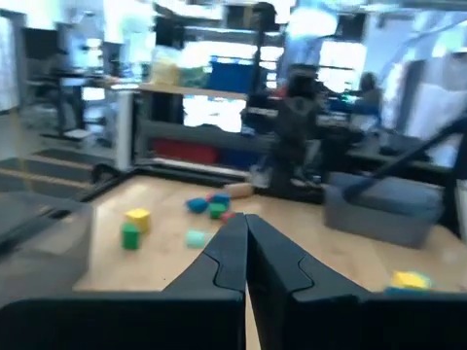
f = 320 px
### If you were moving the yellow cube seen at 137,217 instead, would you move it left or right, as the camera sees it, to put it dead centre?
Right.

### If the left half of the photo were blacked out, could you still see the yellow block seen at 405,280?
Yes.

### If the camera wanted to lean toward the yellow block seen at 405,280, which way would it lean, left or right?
Right.

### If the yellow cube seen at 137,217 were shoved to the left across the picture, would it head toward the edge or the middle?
The edge.

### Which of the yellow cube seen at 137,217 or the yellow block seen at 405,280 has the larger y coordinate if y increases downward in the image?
The yellow block.

